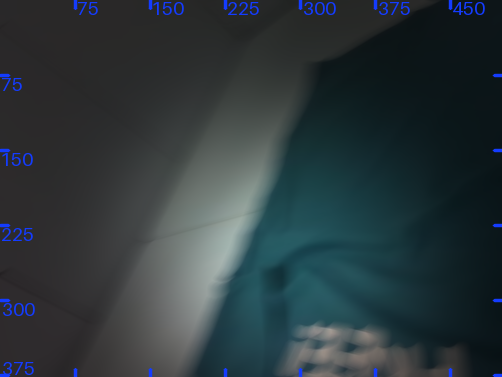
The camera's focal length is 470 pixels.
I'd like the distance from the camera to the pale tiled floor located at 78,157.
Its depth is about 91.3 cm.
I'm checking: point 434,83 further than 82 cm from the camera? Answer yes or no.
No.
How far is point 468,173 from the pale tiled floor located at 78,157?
72.4 cm or so.
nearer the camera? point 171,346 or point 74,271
It looks like point 171,346 is nearer.
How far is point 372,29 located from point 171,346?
Around 53.4 cm.
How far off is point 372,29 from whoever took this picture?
Around 71.3 cm.
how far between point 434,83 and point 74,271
Somewhere around 69.5 cm.
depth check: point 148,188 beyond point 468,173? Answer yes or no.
Yes.
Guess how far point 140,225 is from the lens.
About 97.8 cm from the camera.
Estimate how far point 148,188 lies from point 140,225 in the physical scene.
Roughly 7.9 cm.
